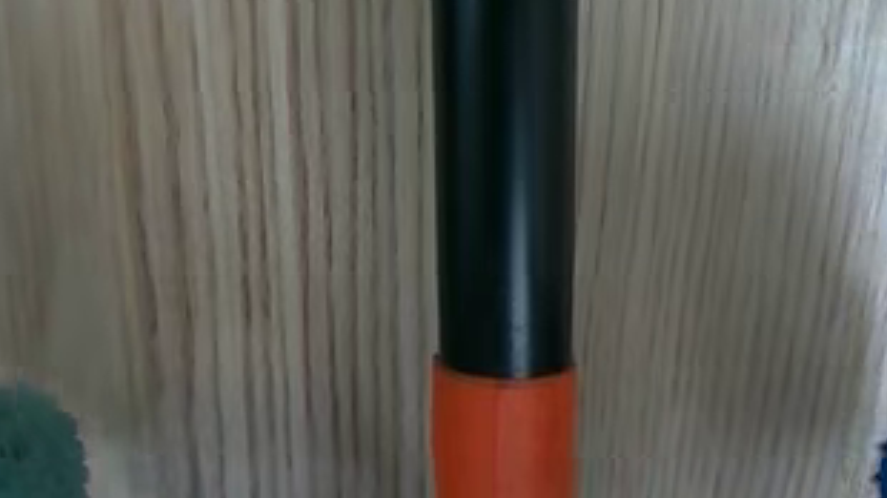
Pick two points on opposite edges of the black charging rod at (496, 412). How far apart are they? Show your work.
Physical size ~ 1.2 cm
Opposite edges: (433, 412), (573, 412)
Apparent size = 573 - 433 = 140 px
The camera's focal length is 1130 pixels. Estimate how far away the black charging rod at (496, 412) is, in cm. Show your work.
Distance = focal length * physical size / apparent size = 1130 * 1.2 / 140 = 9.7 cm
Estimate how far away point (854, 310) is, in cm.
12.2
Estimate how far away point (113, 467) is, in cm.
12.8
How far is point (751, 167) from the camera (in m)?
0.12
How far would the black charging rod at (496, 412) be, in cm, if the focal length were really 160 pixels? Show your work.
Distance = focal length * physical size / apparent size = 160 * 1.2 / 140 = 1.4 cm
